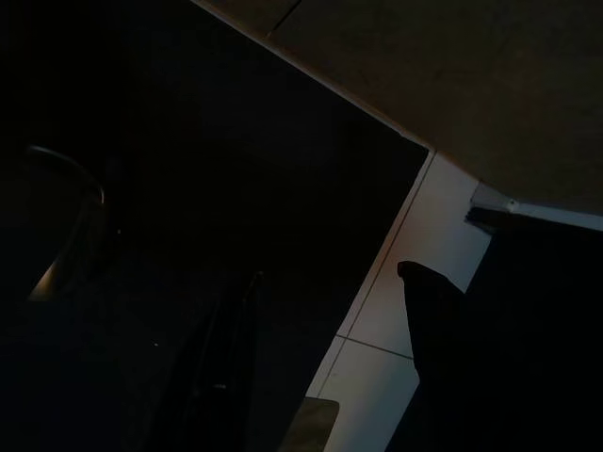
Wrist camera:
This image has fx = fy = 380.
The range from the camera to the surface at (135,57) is 55.4 cm.
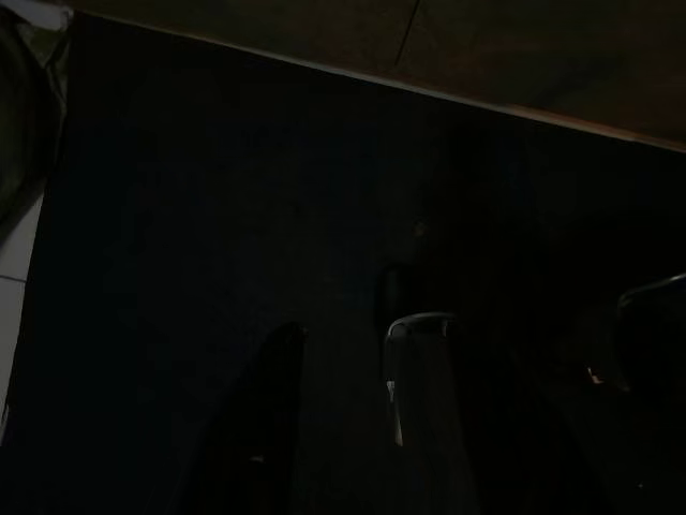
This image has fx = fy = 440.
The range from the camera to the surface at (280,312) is 61.3 cm.
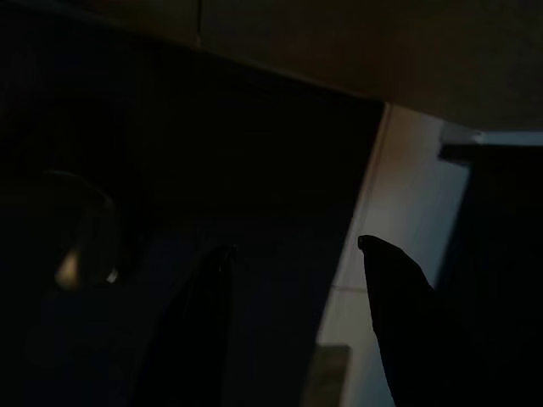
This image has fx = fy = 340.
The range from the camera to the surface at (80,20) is 53.8 cm.
